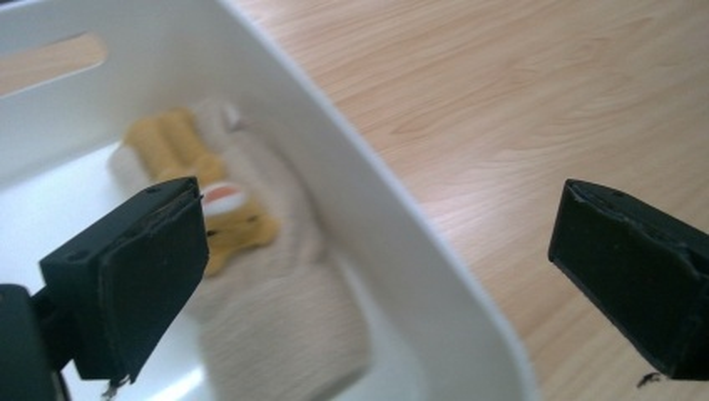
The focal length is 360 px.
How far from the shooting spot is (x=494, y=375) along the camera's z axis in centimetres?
19.8

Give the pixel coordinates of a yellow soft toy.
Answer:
[208,208]

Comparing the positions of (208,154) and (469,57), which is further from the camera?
(469,57)

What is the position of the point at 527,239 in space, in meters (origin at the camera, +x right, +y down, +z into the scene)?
(0.114, 0.026, 0.239)

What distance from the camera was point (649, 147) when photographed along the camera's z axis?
0.287 metres

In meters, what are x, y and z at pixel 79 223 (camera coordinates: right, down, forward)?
(-0.162, 0.013, 0.212)

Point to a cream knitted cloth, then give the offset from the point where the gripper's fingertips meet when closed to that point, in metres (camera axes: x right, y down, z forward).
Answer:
(276, 308), offset (-0.049, 0.052, 0.071)

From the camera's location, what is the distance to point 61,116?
0.216 m

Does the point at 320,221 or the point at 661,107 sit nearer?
the point at 320,221

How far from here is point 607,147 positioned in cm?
28.4

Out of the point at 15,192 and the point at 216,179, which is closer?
the point at 216,179

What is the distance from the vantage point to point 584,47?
34.6 cm

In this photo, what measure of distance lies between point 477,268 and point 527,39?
0.810 feet

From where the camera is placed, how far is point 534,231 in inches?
9.55

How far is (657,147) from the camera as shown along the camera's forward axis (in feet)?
0.942

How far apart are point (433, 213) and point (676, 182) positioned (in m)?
0.193

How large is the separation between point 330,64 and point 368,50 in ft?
0.128

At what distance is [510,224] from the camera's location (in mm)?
244

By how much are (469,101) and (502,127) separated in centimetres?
3.5
